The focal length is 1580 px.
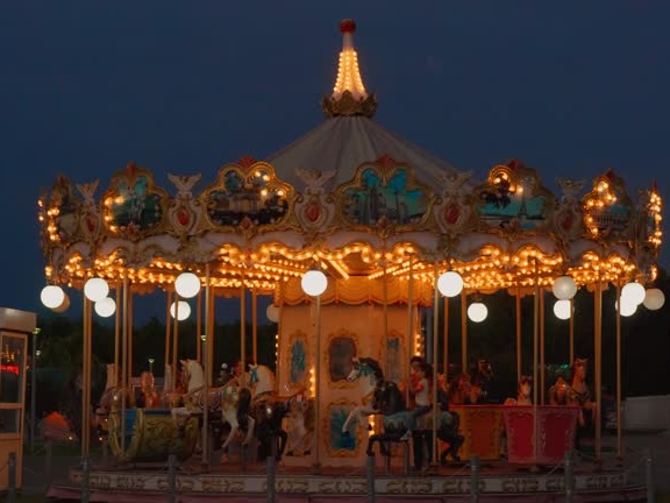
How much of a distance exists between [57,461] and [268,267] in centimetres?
1570

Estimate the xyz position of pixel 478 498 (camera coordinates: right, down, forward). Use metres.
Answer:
(1.79, 3.08, 19.62)

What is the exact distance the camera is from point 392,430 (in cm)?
2195

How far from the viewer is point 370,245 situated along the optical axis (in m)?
21.6

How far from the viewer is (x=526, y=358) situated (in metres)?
69.6

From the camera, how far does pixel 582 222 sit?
2240 cm

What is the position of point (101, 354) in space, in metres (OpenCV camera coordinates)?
(-11.78, 5.20, 79.80)

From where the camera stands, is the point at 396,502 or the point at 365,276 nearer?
the point at 396,502

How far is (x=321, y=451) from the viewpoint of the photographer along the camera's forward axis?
2460 cm

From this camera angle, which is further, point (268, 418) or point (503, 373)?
point (503, 373)

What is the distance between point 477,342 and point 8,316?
53.2 metres

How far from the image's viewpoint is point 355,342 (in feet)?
81.1

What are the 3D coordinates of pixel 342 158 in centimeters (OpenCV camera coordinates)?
(11, -139, 2364)

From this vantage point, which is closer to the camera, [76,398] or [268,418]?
[268,418]

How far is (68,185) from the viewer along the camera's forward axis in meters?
23.6

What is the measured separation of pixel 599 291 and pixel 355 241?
5513mm

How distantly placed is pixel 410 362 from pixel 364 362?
0.78 metres

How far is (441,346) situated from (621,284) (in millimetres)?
43728

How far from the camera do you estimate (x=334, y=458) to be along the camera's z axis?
24.5 m

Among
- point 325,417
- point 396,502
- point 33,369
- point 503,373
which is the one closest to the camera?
point 396,502

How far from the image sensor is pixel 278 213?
2159 cm

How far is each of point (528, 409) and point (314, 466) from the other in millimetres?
3184

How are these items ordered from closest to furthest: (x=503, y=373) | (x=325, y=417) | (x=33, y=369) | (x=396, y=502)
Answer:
1. (x=396, y=502)
2. (x=325, y=417)
3. (x=33, y=369)
4. (x=503, y=373)
